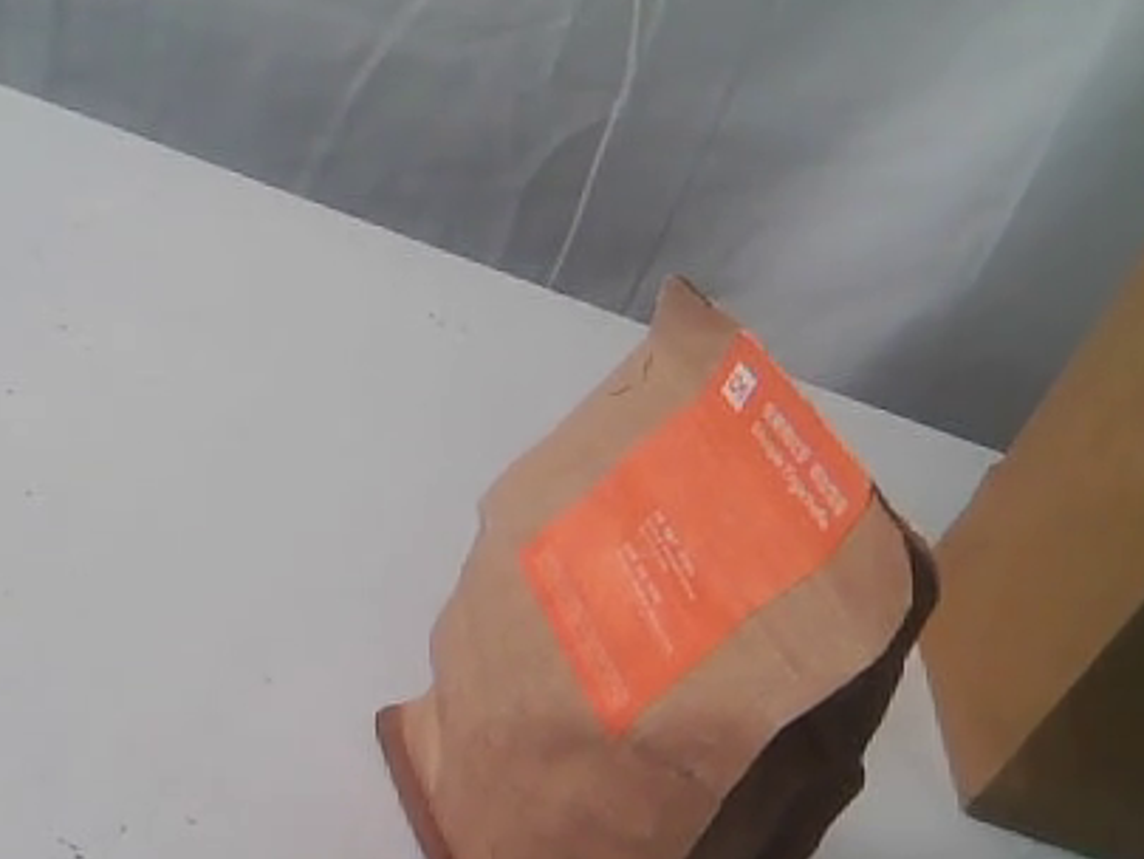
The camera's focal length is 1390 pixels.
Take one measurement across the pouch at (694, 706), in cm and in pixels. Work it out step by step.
Physical span ≈ 12.3 cm
Edge pixels: (476, 544), (836, 812)
Apparent span = √((836 − 476)² + (812 − 544)²) = 449 px
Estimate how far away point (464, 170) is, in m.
0.815
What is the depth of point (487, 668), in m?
0.387
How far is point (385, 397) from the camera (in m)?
0.622
